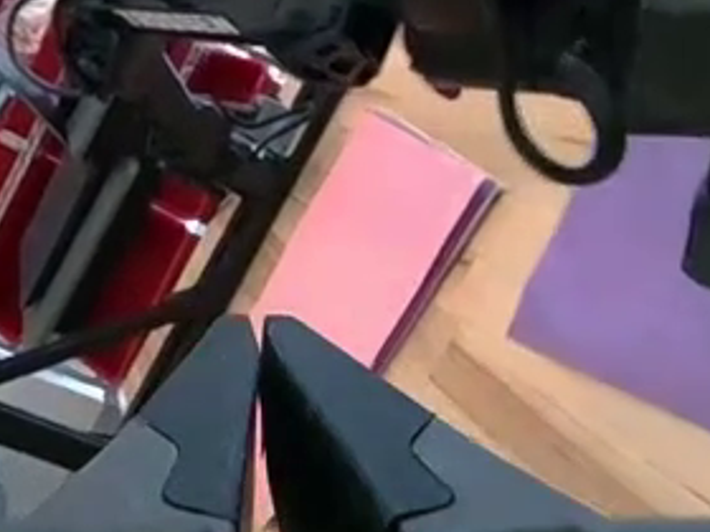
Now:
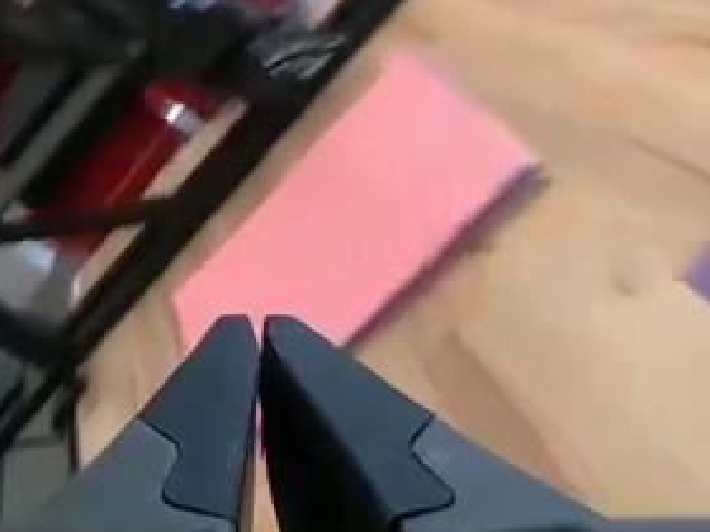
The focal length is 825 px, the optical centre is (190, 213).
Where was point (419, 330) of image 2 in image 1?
[426, 346]
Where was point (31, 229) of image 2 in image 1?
[70, 344]
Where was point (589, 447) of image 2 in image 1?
[581, 403]
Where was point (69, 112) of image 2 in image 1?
[87, 238]
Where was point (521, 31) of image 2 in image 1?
hidden
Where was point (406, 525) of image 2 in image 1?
on the gripper
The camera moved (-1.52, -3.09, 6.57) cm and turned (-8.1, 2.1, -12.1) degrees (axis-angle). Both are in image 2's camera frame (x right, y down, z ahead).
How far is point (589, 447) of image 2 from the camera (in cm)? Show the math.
Same point in image 1: (581, 403)
Lens distortion: small
With the camera's turn undone = (581, 403) rotated by (8.1, -2.1, 12.1) degrees = (500, 353)
Disparity in y = 353 - 447 = -94 px
Pixels from centre = 353 - 213 = 140 px
Depth = (focal length * move down - pixels from centre * move ahead) / disparity = (825 * (-3.09) - 140 * 6.57) / (-94) = (-2549.25 - 919.8) / (-94) = -3469.05 / (-94) = 36.9 cm
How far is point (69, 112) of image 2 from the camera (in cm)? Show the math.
Same point in image 1: (87, 238)
Lens distortion: small
With the camera's turn undone = (87, 238) rotated by (8.1, -2.1, 12.1) degrees = (65, 96)
Disparity in y = 96 - 112 = -16 px
Pixels from centre = 96 - 213 = -117 px
Depth = (focal length * move down - pixels from centre * move ahead) / disparity = (825 * (-3.09) - (-117) * 6.57) / (-16) = (-2549.25 - (-768.69)) / (-16) = -1780.56 / (-16) = 111.3 cm
